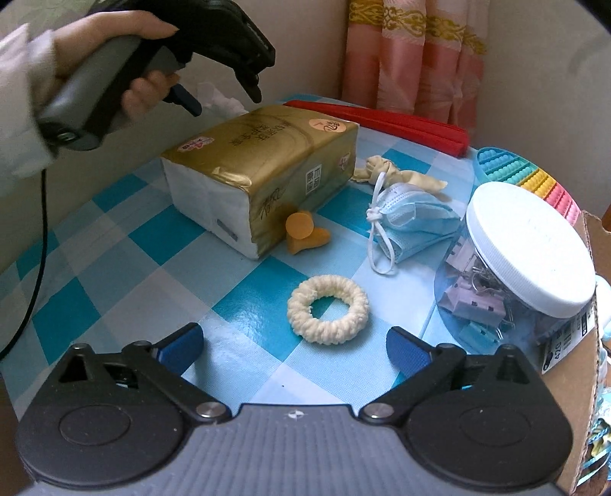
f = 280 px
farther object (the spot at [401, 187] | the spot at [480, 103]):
The spot at [480, 103].
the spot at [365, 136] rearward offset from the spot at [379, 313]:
17.5 centimeters.
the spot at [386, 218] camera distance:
18.9 centimeters.
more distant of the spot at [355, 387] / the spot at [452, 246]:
The spot at [452, 246].
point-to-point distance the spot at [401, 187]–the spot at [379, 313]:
9.7 centimeters.
